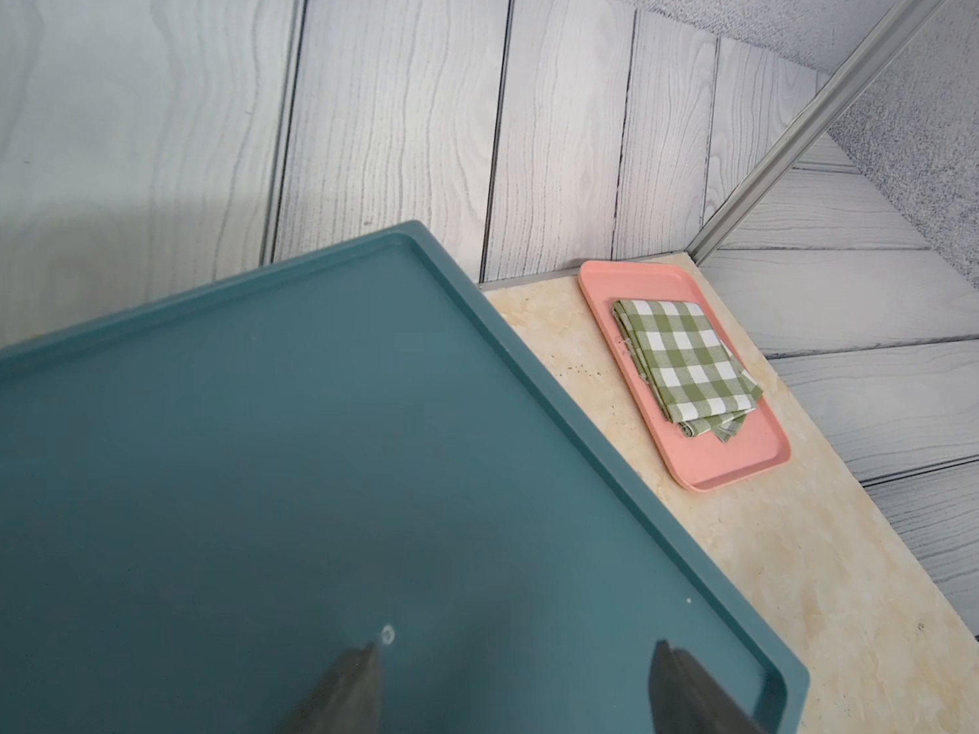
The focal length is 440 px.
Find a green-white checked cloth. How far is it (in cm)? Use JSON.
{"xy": [708, 393], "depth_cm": 54.2}
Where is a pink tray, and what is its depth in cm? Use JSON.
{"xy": [704, 461], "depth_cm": 50.6}
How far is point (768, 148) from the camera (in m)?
0.624
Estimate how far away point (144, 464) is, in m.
0.103
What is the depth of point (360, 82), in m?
0.280
